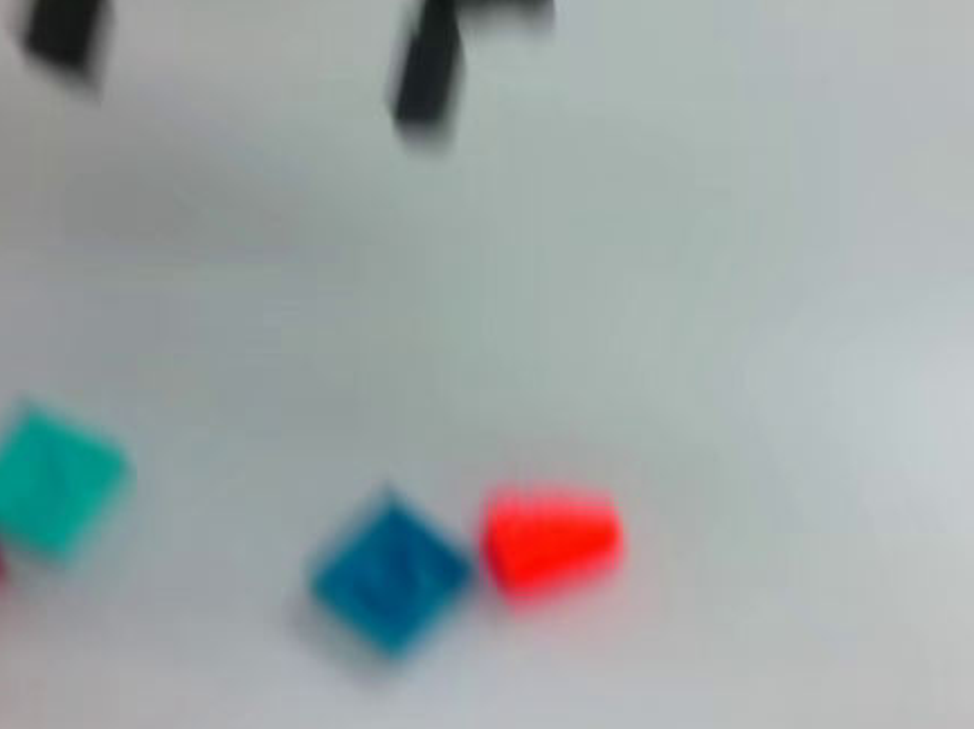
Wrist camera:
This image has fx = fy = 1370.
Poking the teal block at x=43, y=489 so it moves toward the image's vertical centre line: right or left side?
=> left
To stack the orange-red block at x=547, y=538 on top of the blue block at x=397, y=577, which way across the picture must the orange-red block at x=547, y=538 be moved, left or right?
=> left
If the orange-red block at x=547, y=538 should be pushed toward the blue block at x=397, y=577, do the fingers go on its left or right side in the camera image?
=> right
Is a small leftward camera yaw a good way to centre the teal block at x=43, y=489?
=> yes
